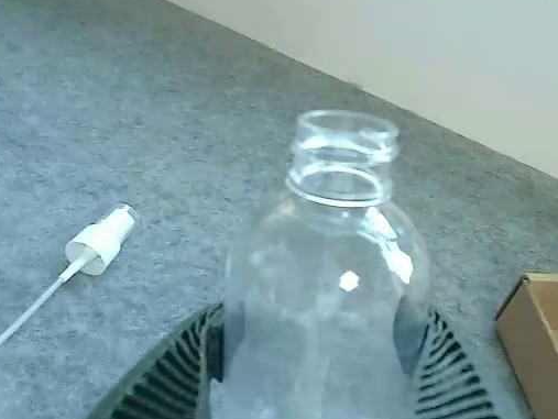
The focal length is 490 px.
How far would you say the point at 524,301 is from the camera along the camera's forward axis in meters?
0.251

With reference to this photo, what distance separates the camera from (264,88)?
1.564 ft

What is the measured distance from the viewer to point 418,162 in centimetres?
41.1

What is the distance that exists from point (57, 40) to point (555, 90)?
1.481 feet

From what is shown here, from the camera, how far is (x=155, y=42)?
0.521 m

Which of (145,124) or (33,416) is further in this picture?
(145,124)

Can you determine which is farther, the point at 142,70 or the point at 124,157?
the point at 142,70

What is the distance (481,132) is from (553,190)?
84mm

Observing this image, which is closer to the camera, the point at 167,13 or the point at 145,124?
the point at 145,124

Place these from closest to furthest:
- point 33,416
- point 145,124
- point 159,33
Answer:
point 33,416 < point 145,124 < point 159,33

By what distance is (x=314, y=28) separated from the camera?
1.686 feet

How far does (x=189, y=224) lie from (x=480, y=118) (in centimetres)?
28.9

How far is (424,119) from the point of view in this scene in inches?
18.67

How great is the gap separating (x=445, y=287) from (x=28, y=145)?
0.295 meters

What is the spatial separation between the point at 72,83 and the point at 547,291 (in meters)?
0.391

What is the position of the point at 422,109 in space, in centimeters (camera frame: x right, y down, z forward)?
(14.0, -9.8, 47.8)

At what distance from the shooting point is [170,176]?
13.81 inches

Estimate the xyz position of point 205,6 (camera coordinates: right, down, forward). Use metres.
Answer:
(-0.085, -0.236, 0.590)

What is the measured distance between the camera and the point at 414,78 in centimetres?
47.0

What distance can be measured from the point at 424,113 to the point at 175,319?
1.081ft

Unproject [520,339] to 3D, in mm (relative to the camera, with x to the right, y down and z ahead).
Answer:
(127, 68, 252)

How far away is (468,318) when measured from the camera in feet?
0.928

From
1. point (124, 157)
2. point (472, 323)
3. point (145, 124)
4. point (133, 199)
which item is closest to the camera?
point (472, 323)
